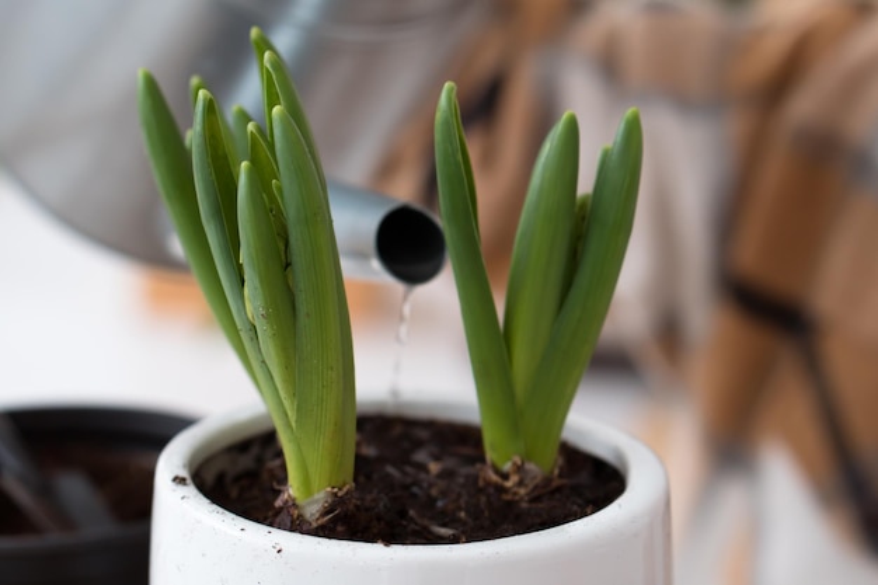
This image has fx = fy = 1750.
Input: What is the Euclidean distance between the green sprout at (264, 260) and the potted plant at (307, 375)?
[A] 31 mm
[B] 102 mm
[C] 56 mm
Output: A
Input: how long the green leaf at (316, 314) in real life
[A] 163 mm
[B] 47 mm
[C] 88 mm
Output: C
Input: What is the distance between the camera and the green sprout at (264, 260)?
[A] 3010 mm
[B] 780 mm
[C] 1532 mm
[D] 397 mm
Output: D
